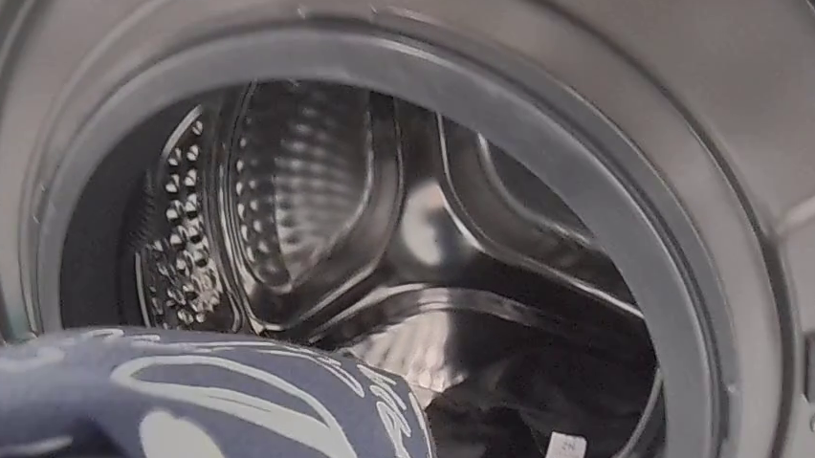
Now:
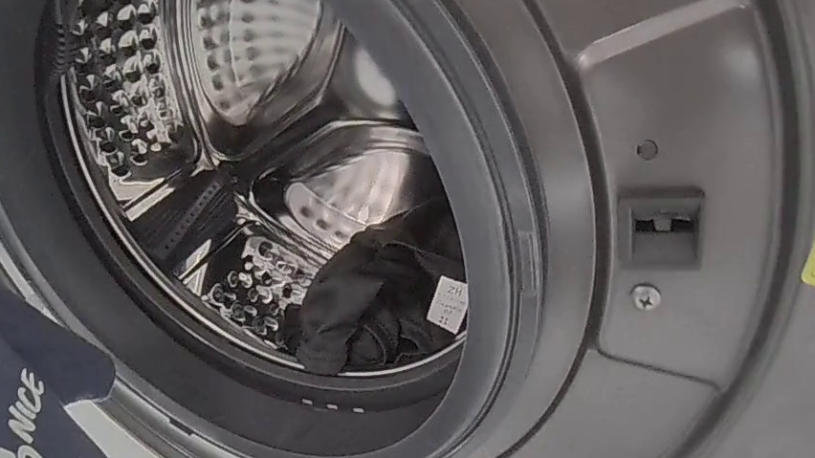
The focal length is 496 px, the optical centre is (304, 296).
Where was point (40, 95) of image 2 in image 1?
[119, 264]
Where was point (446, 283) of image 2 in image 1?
[558, 439]
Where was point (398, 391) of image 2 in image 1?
out of view
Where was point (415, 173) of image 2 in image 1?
[470, 330]
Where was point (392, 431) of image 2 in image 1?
out of view
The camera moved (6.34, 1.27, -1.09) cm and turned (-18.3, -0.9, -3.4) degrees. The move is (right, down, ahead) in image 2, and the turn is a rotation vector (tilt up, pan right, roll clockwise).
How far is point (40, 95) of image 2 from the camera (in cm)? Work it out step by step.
Match in image 1: (119, 264)
Lens distortion: too large to triangulate
Depth by eye: about 26.8 cm
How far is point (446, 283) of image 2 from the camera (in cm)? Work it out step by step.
Match in image 1: (558, 439)
Lens distortion: too large to triangulate
Depth by eye: about 27.8 cm
